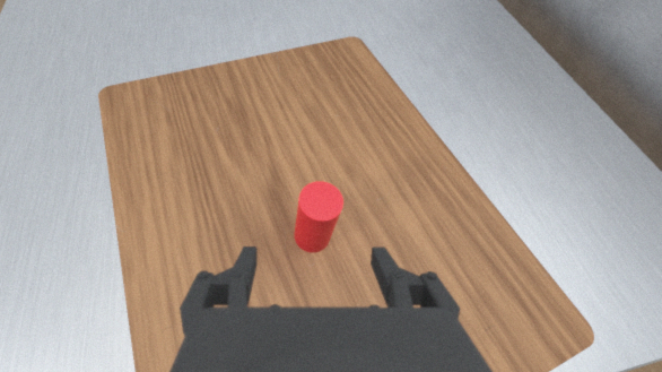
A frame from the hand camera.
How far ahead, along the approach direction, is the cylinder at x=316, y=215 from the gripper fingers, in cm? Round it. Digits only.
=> 7
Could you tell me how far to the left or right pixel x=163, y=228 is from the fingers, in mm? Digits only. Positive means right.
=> -139
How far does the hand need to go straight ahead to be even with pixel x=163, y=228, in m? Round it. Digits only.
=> 0.13
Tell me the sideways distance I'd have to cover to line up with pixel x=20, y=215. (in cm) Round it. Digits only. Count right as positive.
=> -28
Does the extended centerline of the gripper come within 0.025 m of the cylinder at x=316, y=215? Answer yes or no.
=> Yes
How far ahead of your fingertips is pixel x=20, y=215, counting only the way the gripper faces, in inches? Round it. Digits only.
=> 5
